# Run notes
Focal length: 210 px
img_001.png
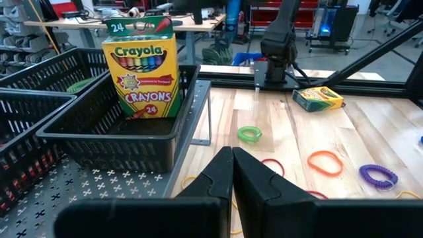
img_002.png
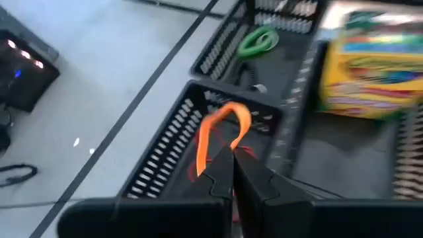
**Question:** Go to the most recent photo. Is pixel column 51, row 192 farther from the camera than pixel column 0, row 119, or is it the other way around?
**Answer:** Pixel column 0, row 119.

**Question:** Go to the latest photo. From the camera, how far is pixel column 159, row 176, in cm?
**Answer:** Roughly 22.9 centimetres.

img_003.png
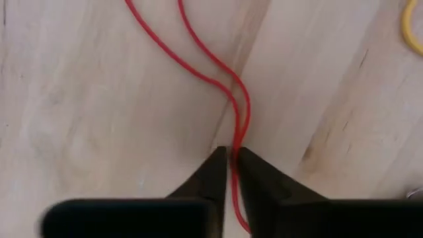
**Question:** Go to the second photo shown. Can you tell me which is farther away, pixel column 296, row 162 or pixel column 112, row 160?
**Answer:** Pixel column 112, row 160.

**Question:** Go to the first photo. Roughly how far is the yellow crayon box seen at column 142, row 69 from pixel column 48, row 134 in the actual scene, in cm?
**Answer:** Roughly 10.8 centimetres.

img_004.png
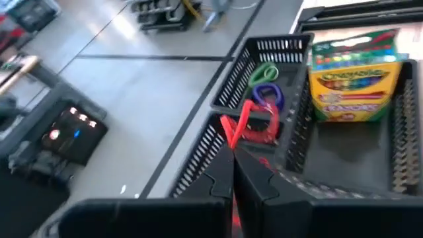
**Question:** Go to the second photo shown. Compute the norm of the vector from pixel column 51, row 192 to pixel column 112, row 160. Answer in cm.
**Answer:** Roughly 45.8 centimetres.

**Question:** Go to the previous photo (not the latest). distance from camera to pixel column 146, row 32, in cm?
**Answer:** Roughly 9.1 centimetres.

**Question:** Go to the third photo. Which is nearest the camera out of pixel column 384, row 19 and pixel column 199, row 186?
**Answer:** Pixel column 199, row 186.

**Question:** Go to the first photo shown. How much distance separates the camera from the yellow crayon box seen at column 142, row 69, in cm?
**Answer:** Roughly 23.3 centimetres.

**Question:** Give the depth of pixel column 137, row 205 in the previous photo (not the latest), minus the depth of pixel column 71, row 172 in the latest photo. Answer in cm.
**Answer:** -210.6 centimetres.

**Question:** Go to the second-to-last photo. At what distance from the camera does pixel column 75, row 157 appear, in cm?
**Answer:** Roughly 10.4 centimetres.

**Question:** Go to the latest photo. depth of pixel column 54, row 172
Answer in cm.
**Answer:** Roughly 206.1 centimetres.

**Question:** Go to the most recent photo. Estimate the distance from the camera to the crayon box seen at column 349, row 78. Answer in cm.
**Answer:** Roughly 21.3 centimetres.

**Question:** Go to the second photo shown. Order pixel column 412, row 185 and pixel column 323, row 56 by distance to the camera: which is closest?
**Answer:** Pixel column 412, row 185.

